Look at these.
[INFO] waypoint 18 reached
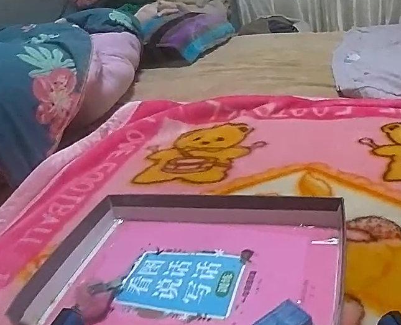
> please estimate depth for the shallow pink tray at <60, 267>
40.6 cm
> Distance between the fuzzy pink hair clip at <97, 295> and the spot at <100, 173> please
34.1 cm
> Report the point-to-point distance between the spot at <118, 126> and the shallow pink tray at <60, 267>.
44.5 cm
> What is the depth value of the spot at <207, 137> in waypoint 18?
69.5 cm
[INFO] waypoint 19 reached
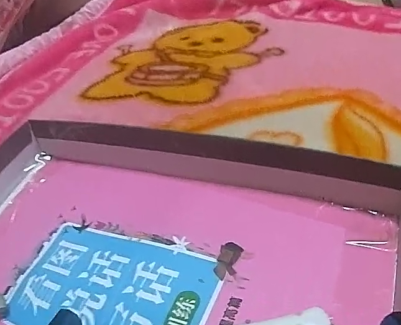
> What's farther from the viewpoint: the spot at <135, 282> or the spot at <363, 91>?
The spot at <363, 91>
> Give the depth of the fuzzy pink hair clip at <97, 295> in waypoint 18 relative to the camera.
34.4 cm
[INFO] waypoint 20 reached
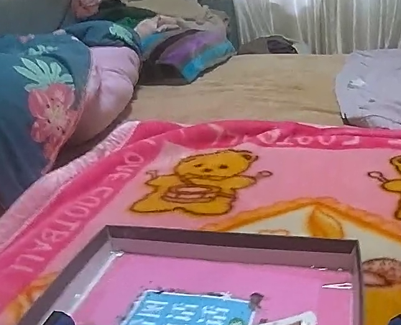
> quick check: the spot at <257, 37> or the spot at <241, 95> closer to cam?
The spot at <241, 95>
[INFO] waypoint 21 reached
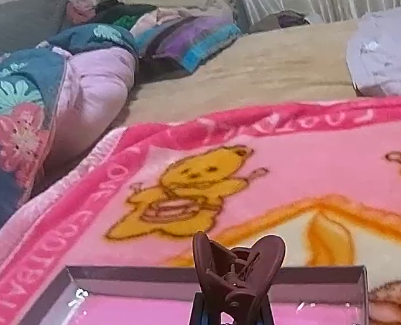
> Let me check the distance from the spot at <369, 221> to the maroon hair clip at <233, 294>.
28.8 cm
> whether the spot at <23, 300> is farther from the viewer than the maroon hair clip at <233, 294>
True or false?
True
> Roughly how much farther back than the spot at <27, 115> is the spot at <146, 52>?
68.3 cm
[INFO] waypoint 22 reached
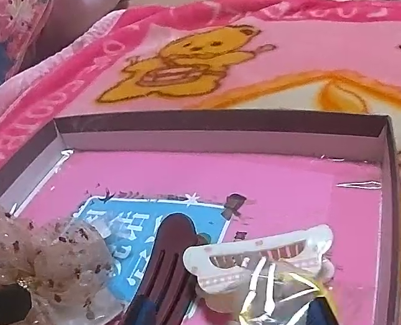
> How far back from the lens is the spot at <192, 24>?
59.9 cm
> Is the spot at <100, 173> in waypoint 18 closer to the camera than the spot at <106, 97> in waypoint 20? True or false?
True
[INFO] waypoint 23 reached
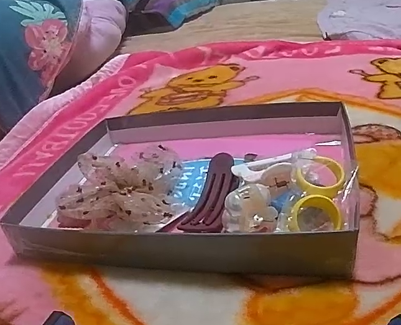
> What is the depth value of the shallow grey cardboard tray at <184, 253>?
25.8 cm
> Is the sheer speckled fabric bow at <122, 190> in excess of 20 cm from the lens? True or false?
True
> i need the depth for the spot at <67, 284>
28.0 cm
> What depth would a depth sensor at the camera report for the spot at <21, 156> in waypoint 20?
60.4 cm
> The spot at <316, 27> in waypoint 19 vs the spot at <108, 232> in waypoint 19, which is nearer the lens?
The spot at <108, 232> in waypoint 19
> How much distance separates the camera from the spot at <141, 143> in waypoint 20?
74.7 cm
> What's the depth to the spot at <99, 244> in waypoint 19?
23.4 cm
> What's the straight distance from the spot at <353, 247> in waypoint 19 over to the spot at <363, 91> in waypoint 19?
18.6 cm
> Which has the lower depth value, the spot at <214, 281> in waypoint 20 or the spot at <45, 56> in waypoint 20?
The spot at <214, 281> in waypoint 20
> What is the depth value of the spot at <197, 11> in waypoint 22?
60.2 cm
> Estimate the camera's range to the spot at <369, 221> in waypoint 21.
34.6 cm
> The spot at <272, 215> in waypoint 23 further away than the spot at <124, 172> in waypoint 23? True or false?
False
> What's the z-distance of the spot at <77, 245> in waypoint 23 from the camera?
28.6 cm
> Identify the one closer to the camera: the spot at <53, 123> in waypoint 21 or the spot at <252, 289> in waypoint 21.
The spot at <252, 289> in waypoint 21
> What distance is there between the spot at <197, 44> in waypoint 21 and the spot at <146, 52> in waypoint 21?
18.3 cm
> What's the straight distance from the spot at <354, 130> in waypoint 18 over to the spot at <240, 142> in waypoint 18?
19.9 cm
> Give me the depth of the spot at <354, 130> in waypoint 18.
62.0 cm
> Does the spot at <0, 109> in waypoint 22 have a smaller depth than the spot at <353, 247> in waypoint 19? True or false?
False
